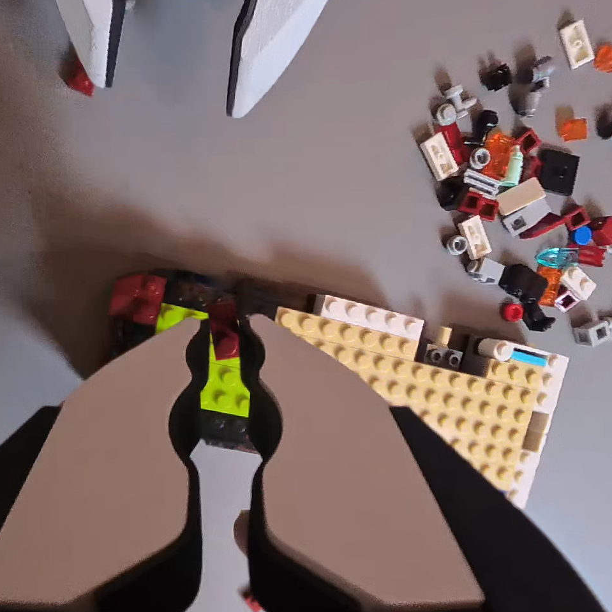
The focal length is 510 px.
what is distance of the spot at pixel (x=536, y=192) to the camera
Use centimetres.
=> 22.7 cm
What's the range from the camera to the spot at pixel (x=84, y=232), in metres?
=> 0.177 m
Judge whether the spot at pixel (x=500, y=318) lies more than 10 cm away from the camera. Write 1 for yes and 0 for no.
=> 1
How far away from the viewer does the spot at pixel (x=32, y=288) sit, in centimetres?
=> 17.1 cm
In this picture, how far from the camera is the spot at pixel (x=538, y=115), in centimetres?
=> 23.7 cm
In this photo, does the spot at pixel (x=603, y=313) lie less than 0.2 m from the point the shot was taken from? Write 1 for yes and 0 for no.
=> 0
